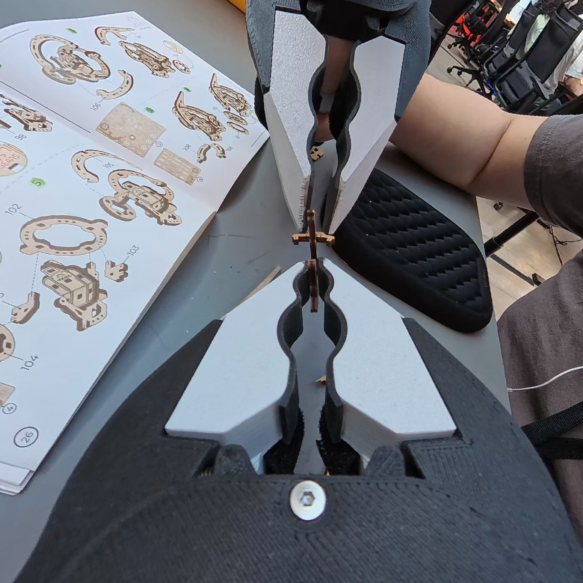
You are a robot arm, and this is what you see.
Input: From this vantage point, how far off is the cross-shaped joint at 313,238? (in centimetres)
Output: About 14.0 centimetres from the camera.
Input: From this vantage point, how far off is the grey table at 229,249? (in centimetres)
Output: About 19.1 centimetres from the camera.
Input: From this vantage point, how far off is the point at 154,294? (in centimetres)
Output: About 14.6 centimetres from the camera.
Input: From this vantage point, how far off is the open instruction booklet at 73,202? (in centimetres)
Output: About 14.7 centimetres from the camera.
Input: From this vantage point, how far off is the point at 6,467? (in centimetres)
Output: About 10.9 centimetres from the camera.
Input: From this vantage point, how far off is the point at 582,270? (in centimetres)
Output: About 26.2 centimetres from the camera.
